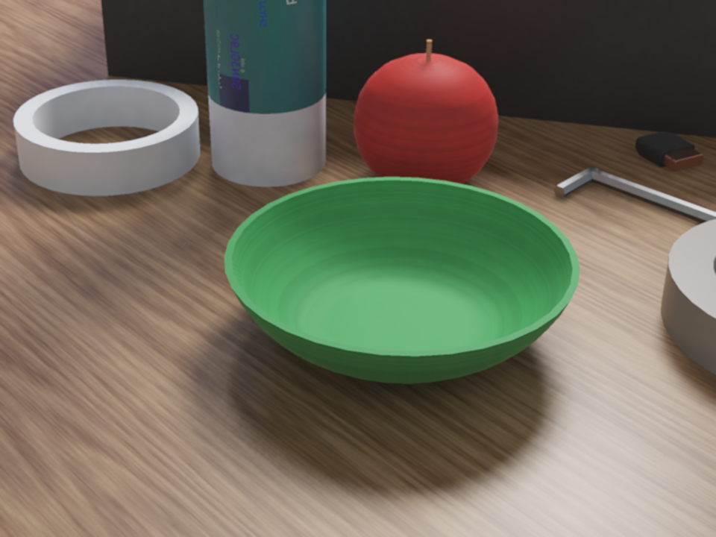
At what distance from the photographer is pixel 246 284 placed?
0.491m

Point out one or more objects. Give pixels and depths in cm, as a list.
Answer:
- plug (668, 151): 64.4 cm
- bowl (401, 277): 53.9 cm

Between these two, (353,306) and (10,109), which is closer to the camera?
(353,306)

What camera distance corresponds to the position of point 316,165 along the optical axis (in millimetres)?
632

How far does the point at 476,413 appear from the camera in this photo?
46.1cm

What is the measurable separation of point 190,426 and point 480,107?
226 millimetres

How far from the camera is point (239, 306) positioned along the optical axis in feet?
1.720

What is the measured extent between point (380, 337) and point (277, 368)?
4.5 centimetres

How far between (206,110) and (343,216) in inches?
7.54

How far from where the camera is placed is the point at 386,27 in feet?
2.274

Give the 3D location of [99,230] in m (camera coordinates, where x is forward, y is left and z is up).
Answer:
(0.580, 0.123, 0.018)

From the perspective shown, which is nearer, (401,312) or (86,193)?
(401,312)

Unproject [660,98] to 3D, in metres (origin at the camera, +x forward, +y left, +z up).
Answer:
(0.678, -0.168, 0.094)

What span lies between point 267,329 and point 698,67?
1.084 ft

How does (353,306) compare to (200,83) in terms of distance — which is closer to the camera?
(353,306)

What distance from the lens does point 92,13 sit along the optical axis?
0.848m

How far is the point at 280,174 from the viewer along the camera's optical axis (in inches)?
24.40

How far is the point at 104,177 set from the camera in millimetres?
606
